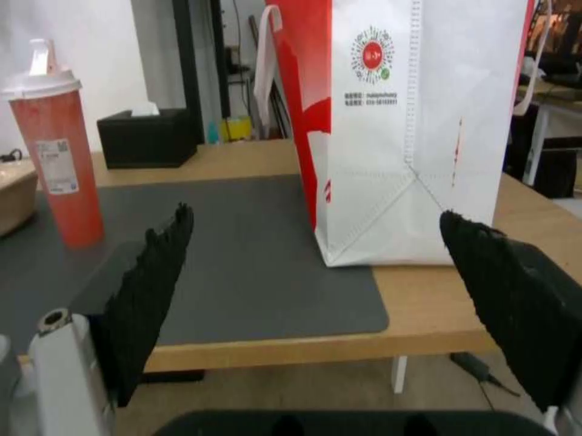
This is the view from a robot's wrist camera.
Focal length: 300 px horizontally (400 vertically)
Input: How far back from the lens is the spot at (x=401, y=216) in cm?
Output: 36.8 cm.
Input: Could you work out the distance between the spot at (x=401, y=216) and the spot at (x=407, y=305) in cm?
Output: 8.2 cm.
Input: How far from the camera would you say the spot at (x=407, y=305) is in cm?
Output: 34.7 cm.
